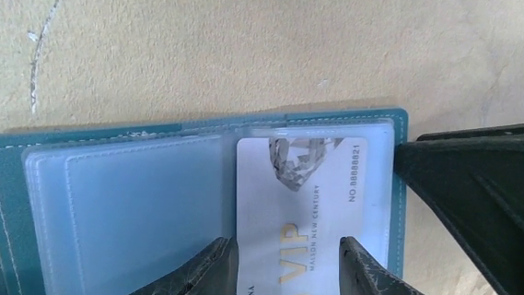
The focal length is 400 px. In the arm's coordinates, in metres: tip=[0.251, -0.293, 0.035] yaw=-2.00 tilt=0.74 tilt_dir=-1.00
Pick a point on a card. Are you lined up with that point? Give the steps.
Card: at (300, 173)
Spot straight below the gripper: (271, 232)
Offset right in the image ~ 0.011 m
Offset up in the image ~ 0.024 m
Image right, in the arm's axes = (cos(yaw), sin(yaw)) = (cos(-2.00), sin(-2.00)) = (-0.416, -0.909)
Image up, in the arm's axes = (-sin(yaw), cos(yaw)) = (0.909, -0.416)
Move = offset right * image right + offset up * image up = 0.011 * (-0.416, -0.909) + 0.024 * (0.909, -0.416) = (0.017, -0.020) m
New position = tip + move = (0.251, -0.293) + (0.017, -0.020) = (0.268, -0.313) m
Distance to move = sqrt(0.017**2 + (-0.020)**2) = 0.026 m
Lined up (within 0.02 m)? 0.026 >= 0.02, so no
